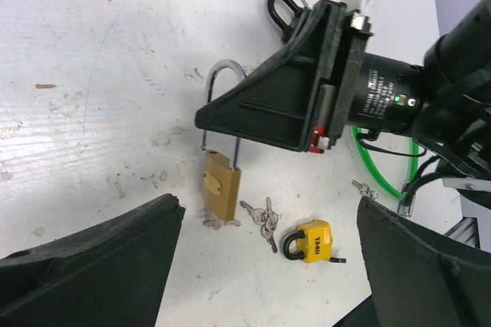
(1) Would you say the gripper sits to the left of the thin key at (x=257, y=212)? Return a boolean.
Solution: false
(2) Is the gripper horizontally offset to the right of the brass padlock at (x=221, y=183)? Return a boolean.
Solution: true
